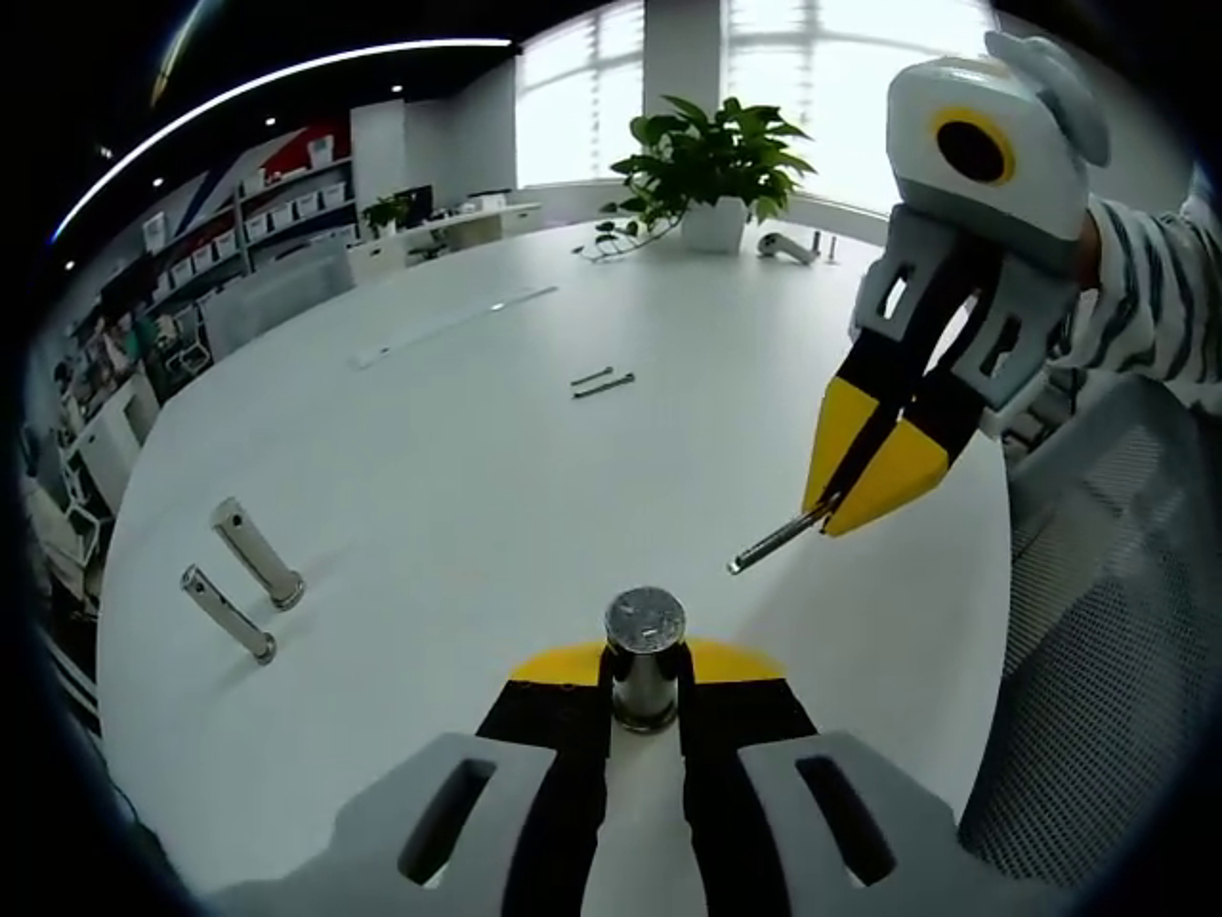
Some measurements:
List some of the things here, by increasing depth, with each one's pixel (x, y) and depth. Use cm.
green potted plant: [699, 172]; 60.8 cm
green potted plant: [382, 218]; 220.6 cm

